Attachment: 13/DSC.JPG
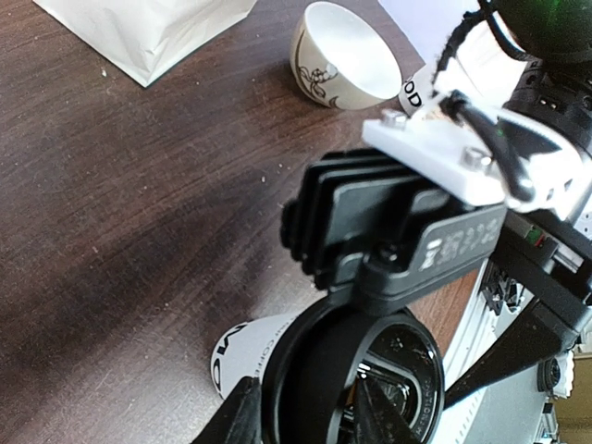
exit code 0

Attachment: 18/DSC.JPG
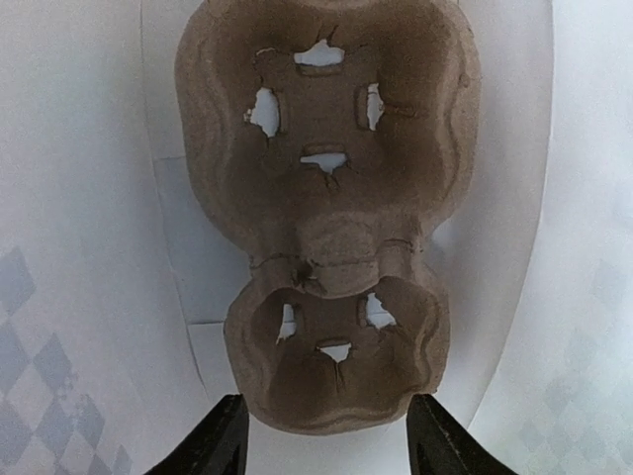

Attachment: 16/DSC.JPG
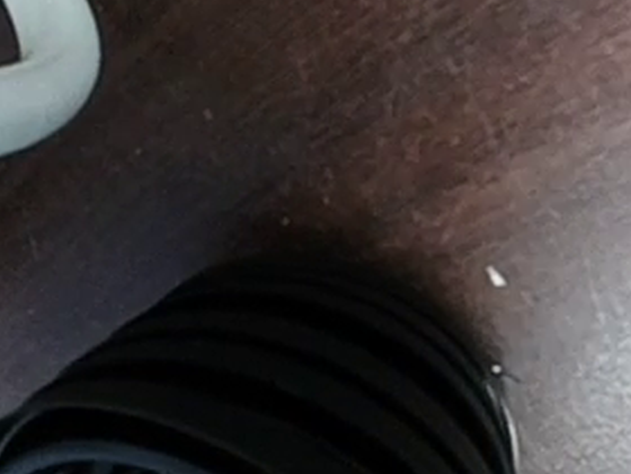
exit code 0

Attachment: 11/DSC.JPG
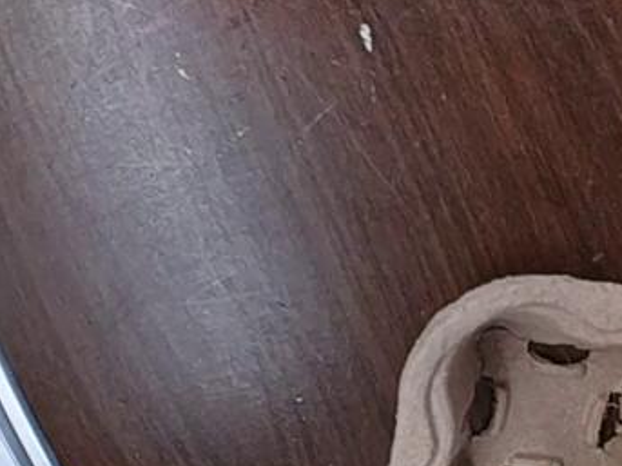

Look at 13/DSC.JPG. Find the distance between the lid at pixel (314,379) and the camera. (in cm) around 9 centimetres
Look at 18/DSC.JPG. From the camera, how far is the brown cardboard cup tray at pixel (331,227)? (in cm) around 12 centimetres
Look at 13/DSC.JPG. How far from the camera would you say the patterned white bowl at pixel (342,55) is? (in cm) around 30 centimetres
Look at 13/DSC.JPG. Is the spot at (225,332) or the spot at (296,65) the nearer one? the spot at (225,332)
